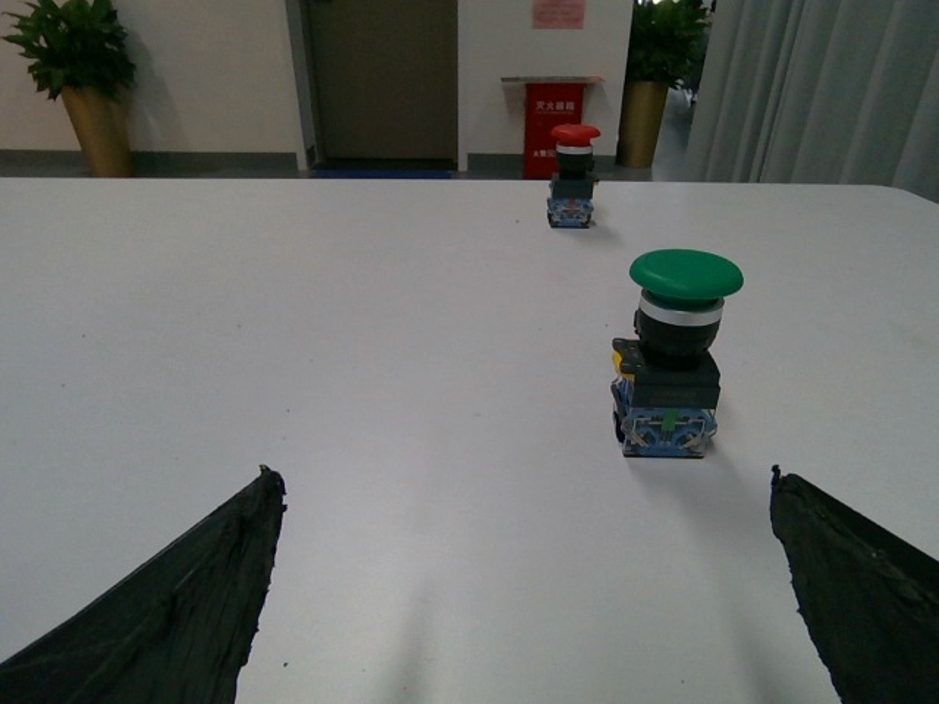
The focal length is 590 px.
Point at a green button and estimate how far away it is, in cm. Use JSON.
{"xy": [680, 277], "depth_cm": 20.0}
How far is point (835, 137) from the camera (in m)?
1.141
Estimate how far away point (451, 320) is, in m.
0.347
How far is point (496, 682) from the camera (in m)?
0.163
